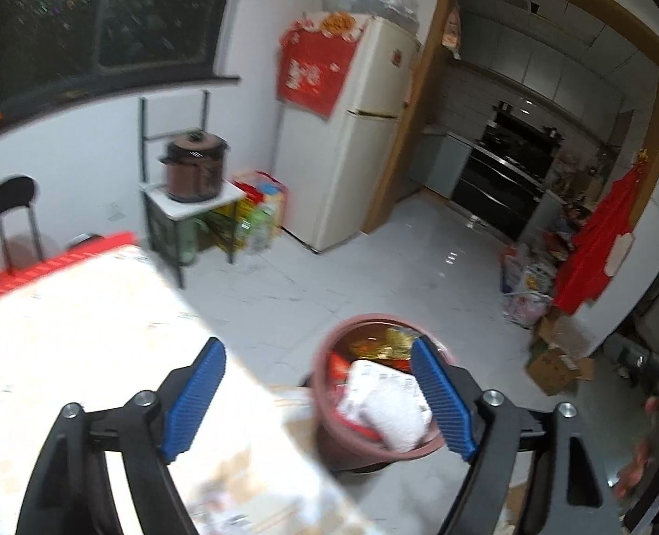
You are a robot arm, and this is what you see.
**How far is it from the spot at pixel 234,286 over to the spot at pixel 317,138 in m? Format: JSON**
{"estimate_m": 0.87}

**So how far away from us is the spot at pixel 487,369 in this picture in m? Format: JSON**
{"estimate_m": 1.35}

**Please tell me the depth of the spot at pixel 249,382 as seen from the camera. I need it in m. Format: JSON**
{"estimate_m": 0.28}

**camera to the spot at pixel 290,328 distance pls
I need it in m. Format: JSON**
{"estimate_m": 1.28}

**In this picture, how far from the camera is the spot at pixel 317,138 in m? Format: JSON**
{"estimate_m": 1.37}

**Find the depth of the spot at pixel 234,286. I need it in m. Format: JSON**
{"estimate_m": 1.39}

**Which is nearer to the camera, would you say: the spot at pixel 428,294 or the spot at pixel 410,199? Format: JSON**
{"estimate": "spot at pixel 428,294"}

